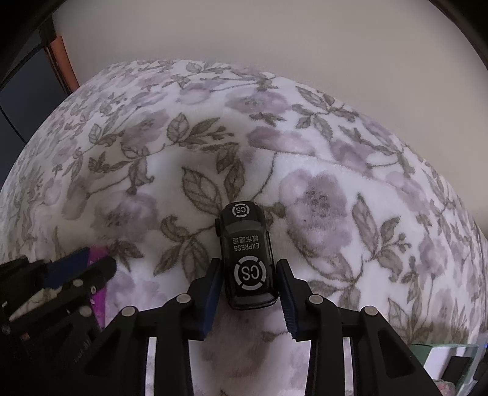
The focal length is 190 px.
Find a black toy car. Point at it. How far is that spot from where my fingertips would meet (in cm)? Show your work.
Where the fingertips would meet: pixel (248, 266), depth ~ 12.9 cm
Black toy car: pixel (241, 228), depth ~ 11.4 cm
Forward = object depth - fingertip depth = 11.4 - 12.9 = -1.5 cm
Right of the fingertips ~ -0.5 cm
Down from the fingertips ~ -2.8 cm
Total distance = sqrt(forward**2 + right**2 + down**2) = sqrt((-1.5)**2 + (-0.5)**2 + (-2.8)**2) = 3.2 cm
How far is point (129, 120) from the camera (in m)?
0.191
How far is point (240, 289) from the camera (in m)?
0.096
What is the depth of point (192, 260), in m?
0.127
